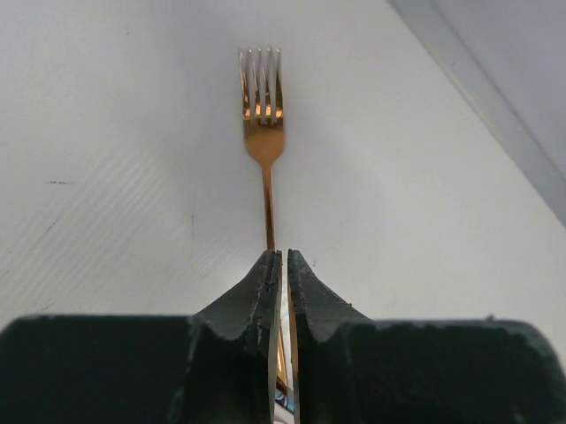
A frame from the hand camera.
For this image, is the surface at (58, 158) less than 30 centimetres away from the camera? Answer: Yes.
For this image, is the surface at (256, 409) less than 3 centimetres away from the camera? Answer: No.
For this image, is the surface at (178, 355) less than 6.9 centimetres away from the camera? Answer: Yes.
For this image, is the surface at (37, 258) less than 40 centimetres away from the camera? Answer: Yes.
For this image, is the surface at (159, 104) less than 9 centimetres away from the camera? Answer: No.
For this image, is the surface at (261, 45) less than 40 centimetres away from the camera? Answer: Yes.
